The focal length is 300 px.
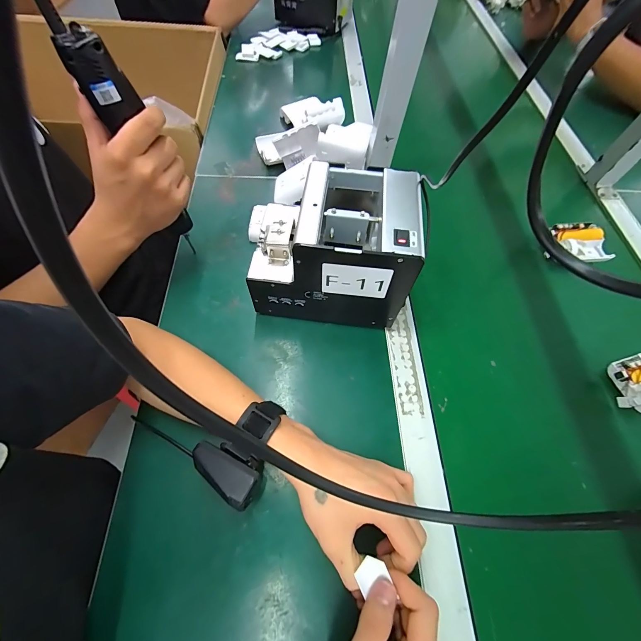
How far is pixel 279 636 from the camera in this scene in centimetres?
26.2

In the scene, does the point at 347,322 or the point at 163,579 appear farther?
the point at 347,322

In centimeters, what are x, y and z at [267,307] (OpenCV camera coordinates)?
(-6.8, -1.6, 39.3)

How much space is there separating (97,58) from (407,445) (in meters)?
0.474

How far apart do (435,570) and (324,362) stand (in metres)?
0.232

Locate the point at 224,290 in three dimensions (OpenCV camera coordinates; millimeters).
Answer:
(-133, -42, 421)

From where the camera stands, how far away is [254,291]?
0.359 m

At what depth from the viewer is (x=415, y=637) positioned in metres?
0.216

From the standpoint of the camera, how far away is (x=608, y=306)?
0.450m

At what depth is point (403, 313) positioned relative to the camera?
425mm

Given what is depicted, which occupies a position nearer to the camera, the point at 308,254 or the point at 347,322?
the point at 308,254

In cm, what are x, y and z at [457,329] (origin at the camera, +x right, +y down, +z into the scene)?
(18.8, 1.2, 41.7)

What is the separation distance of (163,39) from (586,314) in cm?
104.7

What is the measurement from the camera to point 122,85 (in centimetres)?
28.6

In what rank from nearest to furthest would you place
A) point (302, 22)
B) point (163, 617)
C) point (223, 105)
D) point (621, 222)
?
point (163, 617) < point (621, 222) < point (223, 105) < point (302, 22)

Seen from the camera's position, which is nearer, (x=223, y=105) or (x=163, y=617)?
(x=163, y=617)

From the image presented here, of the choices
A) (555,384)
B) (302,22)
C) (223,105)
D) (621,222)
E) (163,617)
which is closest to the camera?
(163,617)

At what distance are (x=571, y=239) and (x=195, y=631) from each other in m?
0.664

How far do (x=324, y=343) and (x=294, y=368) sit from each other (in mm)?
52

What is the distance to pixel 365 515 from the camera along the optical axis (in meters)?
0.258

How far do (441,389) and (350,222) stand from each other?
235mm

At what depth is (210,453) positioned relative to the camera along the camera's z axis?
0.290m

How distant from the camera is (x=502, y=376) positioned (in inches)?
15.54
